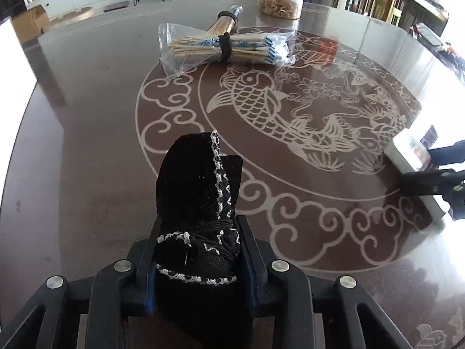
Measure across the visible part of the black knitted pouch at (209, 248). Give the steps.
True span ≈ 3.5 cm
Edges: (154, 252), (240, 246)
Span in pixels = √((240 - 154)² + (252 - 246)²) = 86 px
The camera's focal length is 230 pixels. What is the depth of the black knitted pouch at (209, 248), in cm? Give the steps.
Depth = focal length · true span / span in pixels = 230 · 3.5 / 86 = 9.4 cm
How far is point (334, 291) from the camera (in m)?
0.06
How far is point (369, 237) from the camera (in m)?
0.12
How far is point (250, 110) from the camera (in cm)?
18.8
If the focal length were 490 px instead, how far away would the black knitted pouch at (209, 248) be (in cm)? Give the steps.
Depth = focal length · true span / span in pixels = 490 · 3.5 / 86 = 19.9 cm
